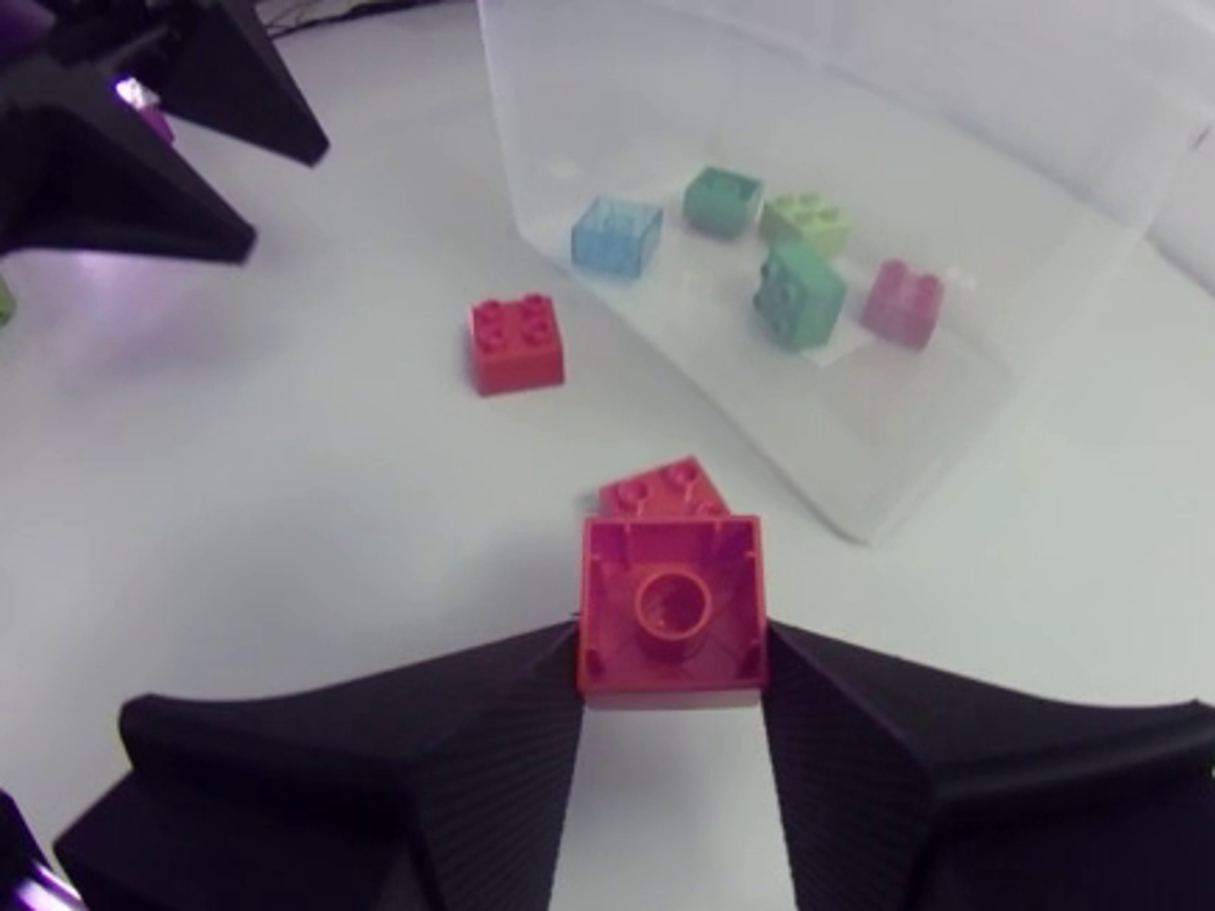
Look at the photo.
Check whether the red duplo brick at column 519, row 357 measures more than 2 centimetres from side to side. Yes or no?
Yes.

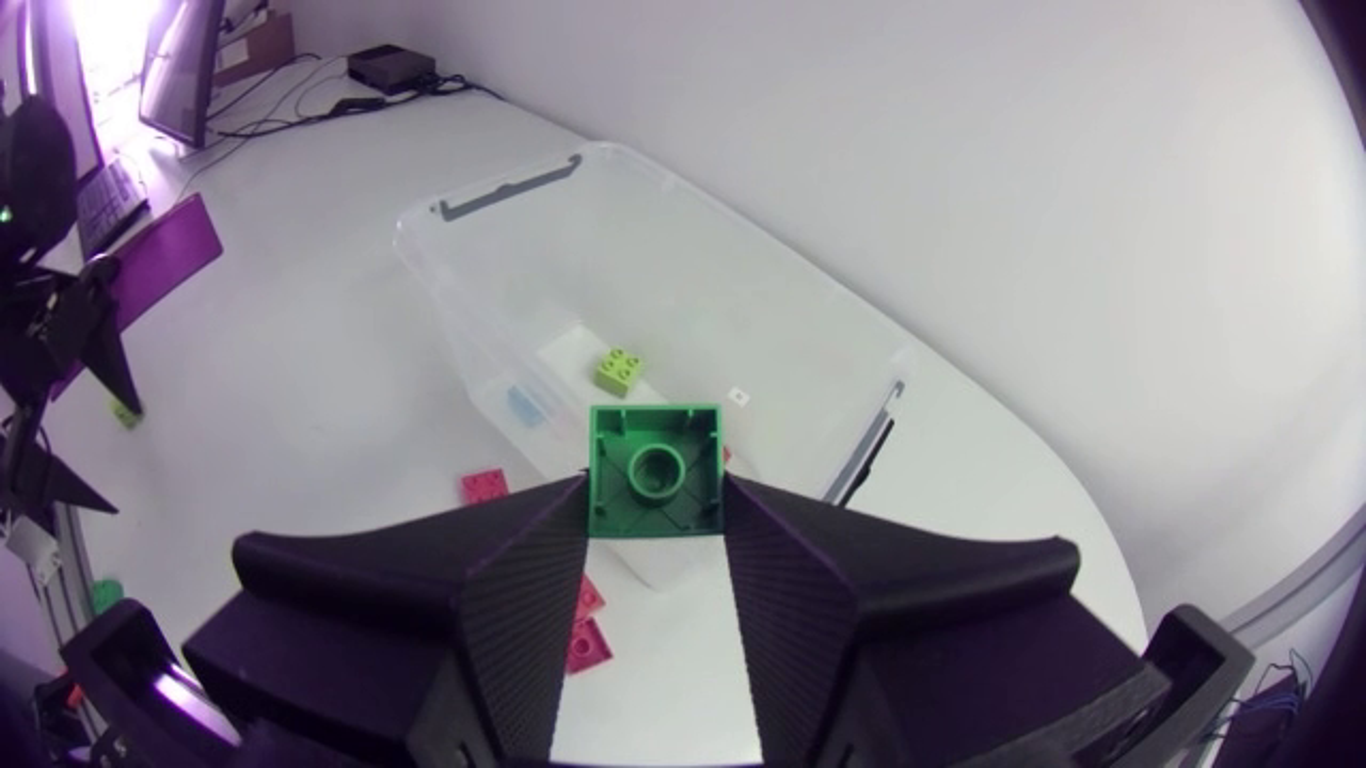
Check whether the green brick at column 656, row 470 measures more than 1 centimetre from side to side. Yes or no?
Yes.

